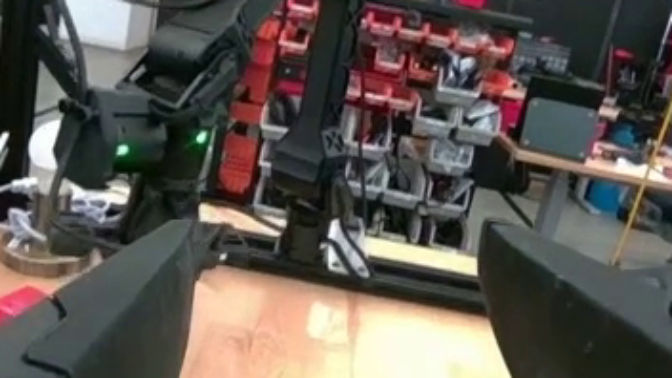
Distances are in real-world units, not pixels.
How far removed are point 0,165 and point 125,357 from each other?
27.68 inches

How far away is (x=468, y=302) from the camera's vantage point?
2.455 feet

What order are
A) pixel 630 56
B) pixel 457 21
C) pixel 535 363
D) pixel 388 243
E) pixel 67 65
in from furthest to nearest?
pixel 630 56 → pixel 457 21 → pixel 388 243 → pixel 67 65 → pixel 535 363

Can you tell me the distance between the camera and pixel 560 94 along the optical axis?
2.28 meters

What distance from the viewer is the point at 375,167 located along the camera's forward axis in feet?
8.05

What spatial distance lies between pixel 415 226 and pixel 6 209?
1899mm

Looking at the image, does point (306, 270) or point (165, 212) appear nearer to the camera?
point (165, 212)

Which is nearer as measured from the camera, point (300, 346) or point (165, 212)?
point (165, 212)

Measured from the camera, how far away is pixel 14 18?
0.64 m

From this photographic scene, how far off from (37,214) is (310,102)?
0.32 meters

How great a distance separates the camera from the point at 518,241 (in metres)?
0.10

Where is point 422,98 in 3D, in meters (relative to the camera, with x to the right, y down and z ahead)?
(0.320, -0.343, 2.335)

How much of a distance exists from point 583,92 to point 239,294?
193.5cm

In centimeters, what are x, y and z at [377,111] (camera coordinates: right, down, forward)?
(15.3, -30.1, 239.0)

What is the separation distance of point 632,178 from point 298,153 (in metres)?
1.89

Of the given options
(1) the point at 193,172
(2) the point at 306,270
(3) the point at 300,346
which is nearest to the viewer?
(1) the point at 193,172

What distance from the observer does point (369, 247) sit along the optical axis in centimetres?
85.7

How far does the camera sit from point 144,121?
18.26 inches

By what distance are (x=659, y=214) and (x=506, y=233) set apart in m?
3.24

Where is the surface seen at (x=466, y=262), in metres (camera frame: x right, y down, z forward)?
(0.177, 0.099, 0.878)

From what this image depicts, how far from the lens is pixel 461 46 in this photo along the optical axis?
2.27 metres

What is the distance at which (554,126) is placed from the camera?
2292 millimetres

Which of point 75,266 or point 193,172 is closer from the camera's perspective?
point 193,172
